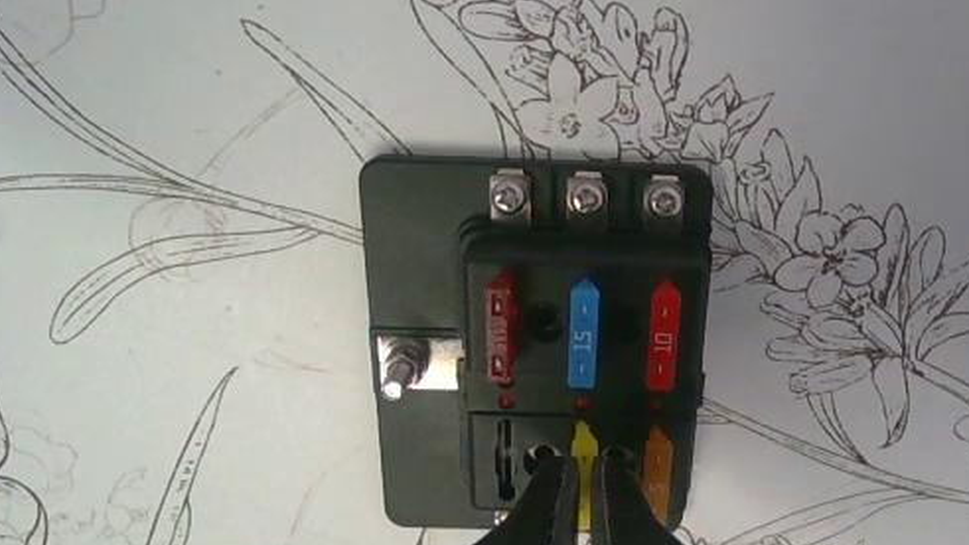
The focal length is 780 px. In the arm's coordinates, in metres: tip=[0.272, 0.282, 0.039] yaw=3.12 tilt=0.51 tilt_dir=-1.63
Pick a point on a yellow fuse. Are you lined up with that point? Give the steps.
Yellow fuse: pixel (583, 441)
Going straight down, the gripper lands at: (563, 449)
Error right in the image ≈ 0.004 m
Error up in the image ≈ 0.003 m
Image right, in the arm's axes = (cos(yaw), sin(yaw)) = (cos(3.12), sin(3.12)) = (-1.000, 0.022)
Image up, in the arm's axes = (-sin(yaw), cos(yaw)) = (-0.022, -1.000)
Move = error right × image right + error up × image up = 0.004 × (-1.000, 0.022) + 0.003 × (-0.022, -1.000) = (-0.004, -0.003) m
New position = tip + move = (0.272, 0.282) + (-0.004, -0.003) = (0.268, 0.279) m
Length of the move = √((-0.004)² + (-0.003)²) = 0.005 m
Lined up (within 0.02 m)? 0.005 < 0.02, so yes
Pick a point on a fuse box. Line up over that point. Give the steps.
Fuse box: pixel (539, 287)
Going straight down, the gripper lands at: (563, 449)
Error right in the image ≈ -0.004 m
Error up in the image ≈ 0.034 m
Image right, in the arm's axes = (cos(yaw), sin(yaw)) = (cos(3.12), sin(3.12)) = (-1.000, 0.022)
Image up, in the arm's axes = (-sin(yaw), cos(yaw)) = (-0.022, -1.000)
Move = error right × image right + error up × image up = -0.004 × (-1.000, 0.022) + 0.034 × (-0.022, -1.000) = (0.003, -0.034) m
New position = tip + move = (0.272, 0.282) + (0.003, -0.034) = (0.275, 0.248) m
Length of the move = √(0.003² + (-0.034)²) = 0.034 m
Lined up before moving (within 0.02 m)? 0.034 ≥ 0.02, so no
